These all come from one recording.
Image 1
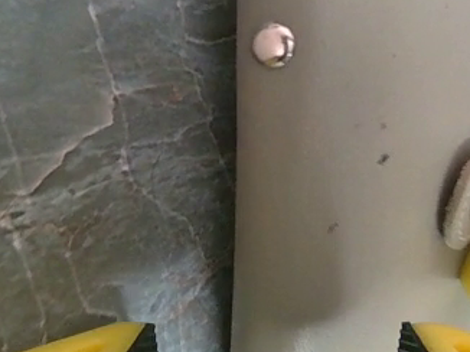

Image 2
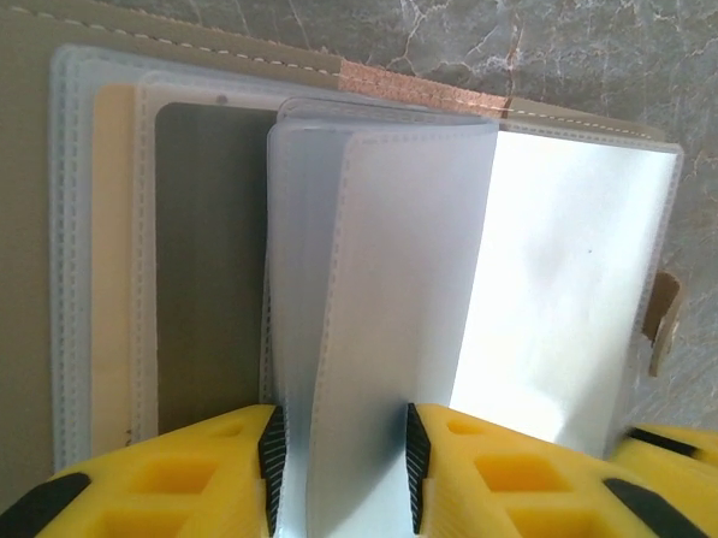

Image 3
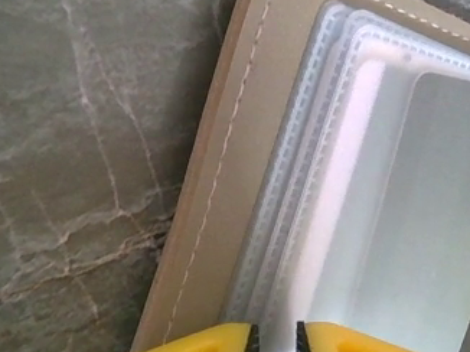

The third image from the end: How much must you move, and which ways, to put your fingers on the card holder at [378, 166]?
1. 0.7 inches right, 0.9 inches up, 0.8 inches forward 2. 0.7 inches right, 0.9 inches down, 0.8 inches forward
1. 0.7 inches right, 0.9 inches up, 0.8 inches forward
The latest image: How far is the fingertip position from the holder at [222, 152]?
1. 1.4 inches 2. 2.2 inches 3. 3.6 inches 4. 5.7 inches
1. 1.4 inches
